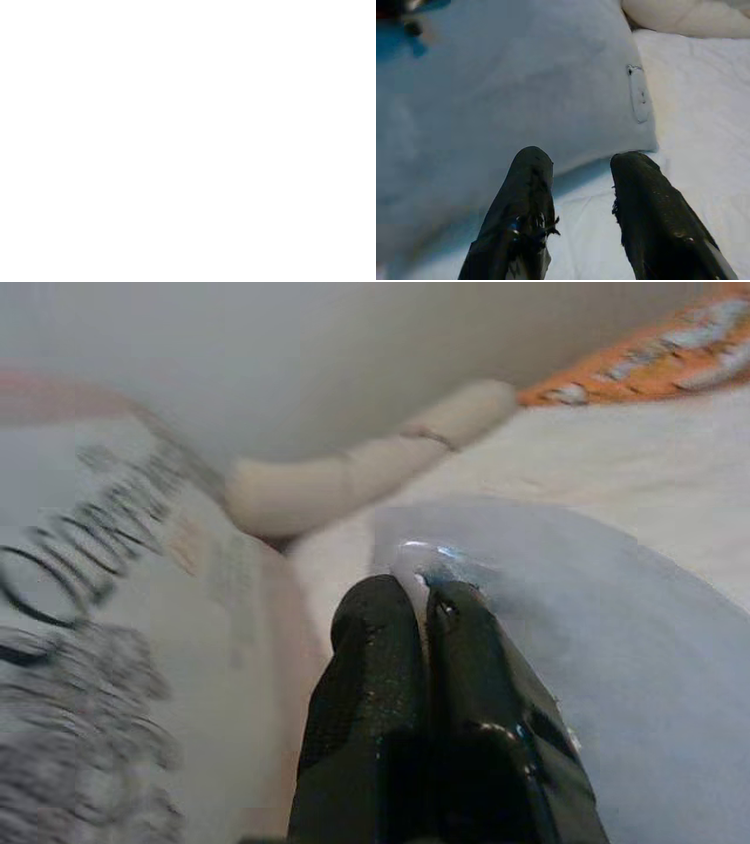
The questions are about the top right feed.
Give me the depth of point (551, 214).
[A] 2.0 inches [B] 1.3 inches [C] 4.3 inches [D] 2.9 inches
[D] 2.9 inches
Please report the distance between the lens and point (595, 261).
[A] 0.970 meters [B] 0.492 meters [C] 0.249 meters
[C] 0.249 meters
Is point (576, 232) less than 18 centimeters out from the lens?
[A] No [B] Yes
[A] No
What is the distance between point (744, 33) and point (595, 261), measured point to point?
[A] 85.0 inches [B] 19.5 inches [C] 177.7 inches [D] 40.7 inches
[D] 40.7 inches
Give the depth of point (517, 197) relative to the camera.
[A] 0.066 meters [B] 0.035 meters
[A] 0.066 meters
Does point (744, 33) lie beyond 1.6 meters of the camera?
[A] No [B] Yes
[A] No
